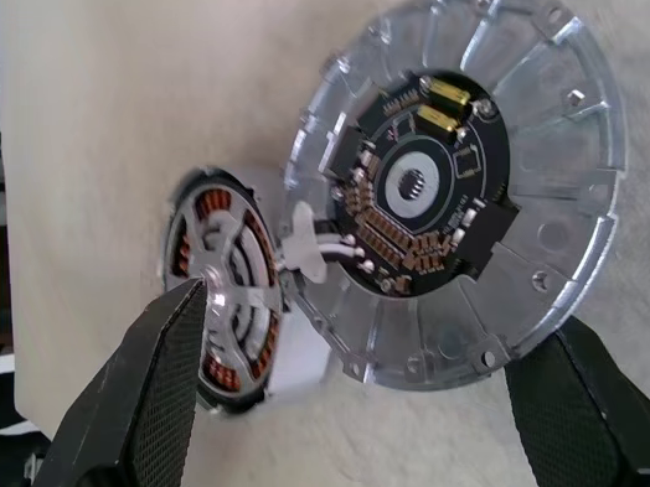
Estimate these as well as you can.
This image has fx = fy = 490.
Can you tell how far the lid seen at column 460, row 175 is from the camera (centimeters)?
About 10.2 cm.
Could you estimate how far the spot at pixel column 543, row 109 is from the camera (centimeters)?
About 8.7 cm.
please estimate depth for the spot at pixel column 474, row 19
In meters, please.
About 0.095 m.
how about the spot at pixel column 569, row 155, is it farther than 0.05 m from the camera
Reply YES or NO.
YES.
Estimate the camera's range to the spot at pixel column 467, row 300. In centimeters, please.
About 9.4 cm.
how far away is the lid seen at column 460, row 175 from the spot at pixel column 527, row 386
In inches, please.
About 1.6 in.
